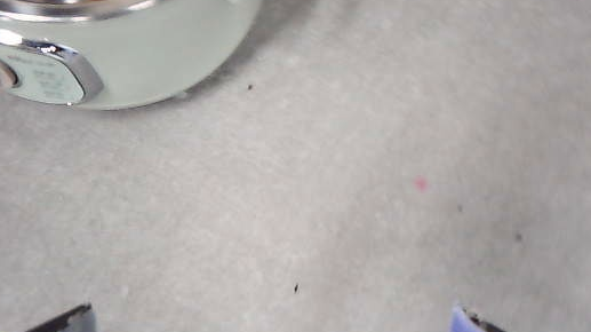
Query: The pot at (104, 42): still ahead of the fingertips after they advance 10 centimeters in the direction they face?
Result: yes
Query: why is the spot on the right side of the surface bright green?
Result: It's not green, it's pink
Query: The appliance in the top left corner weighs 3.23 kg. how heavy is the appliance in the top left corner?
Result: It weighs 3.23 kg.
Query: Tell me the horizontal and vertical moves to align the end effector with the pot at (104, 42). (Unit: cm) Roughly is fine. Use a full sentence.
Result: Before approaching the pot at (104, 42), the arm must first move 10 centimeters to the left and 6 centimeters up.
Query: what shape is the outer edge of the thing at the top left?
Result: Rounded, curved
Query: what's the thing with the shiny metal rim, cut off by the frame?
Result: Looks like a pot or cooker
